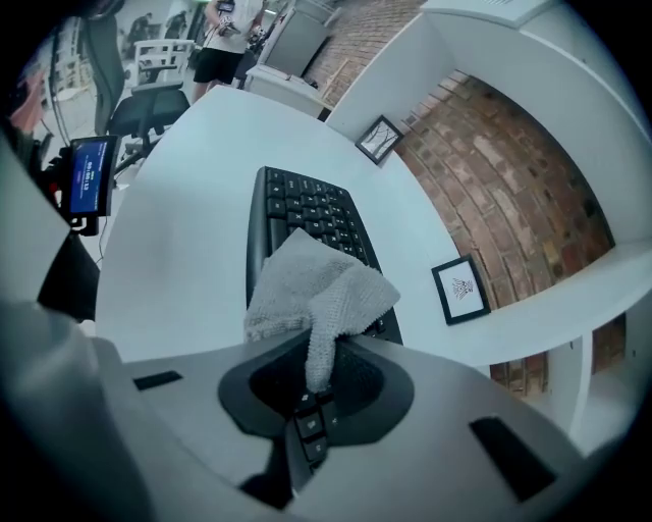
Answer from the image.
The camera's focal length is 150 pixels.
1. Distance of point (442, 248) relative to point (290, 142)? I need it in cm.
45.8 cm.
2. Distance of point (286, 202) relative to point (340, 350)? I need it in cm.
14.6 cm.
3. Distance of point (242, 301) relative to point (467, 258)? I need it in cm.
47.3 cm.
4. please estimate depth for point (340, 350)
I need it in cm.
8.3 cm.
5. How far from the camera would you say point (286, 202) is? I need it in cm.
16.0 cm.
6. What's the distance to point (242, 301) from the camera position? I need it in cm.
11.4 cm.
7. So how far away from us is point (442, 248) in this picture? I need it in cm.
37.1 cm.
